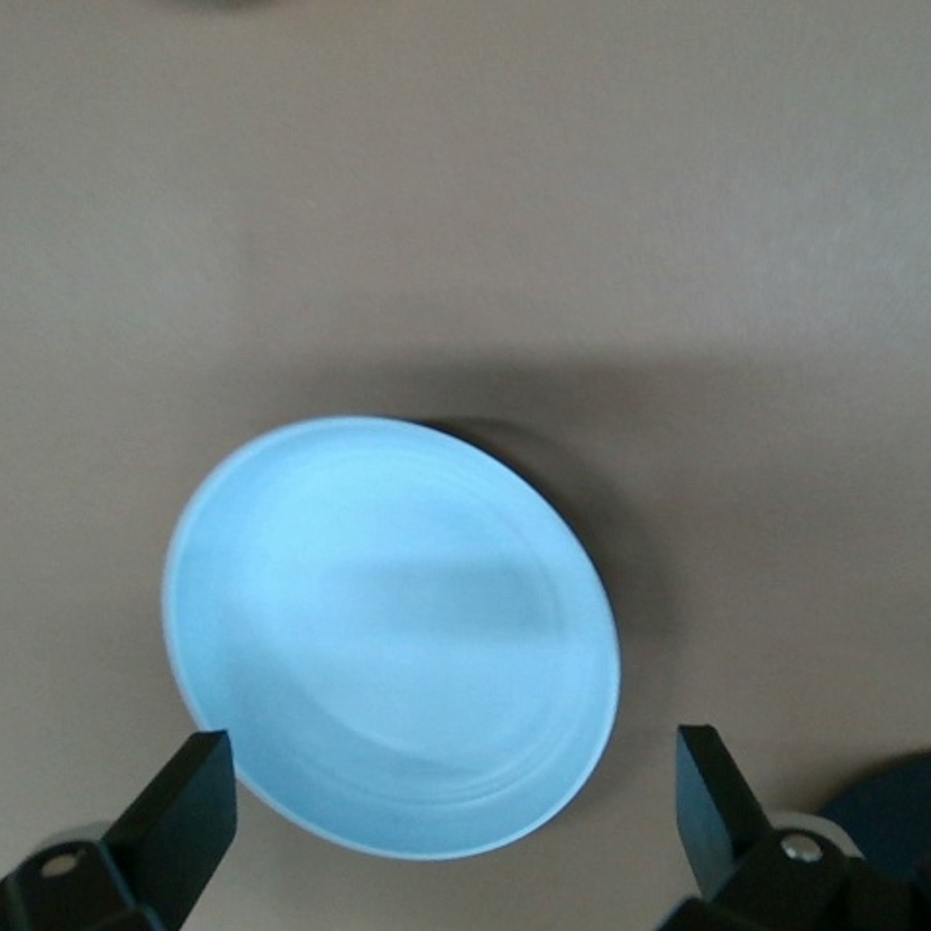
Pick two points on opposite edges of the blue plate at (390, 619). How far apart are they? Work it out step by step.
Physical size ≈ 19.0 cm
Edges: (246, 446), (537, 825)
Apparent size = √((537 - 246)² + (825 - 446)²) = 478 px
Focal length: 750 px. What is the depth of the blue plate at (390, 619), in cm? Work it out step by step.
Depth = focal length × physical size / apparent size = 750 × 19.0 / 478 = 29.8 cm
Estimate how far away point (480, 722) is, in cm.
32.6
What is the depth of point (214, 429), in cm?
33.7
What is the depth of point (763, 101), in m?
0.255
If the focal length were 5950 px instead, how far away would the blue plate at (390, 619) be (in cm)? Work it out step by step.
Depth = focal length × physical size / apparent size = 5950 × 19.0 / 478 = 236.5 cm
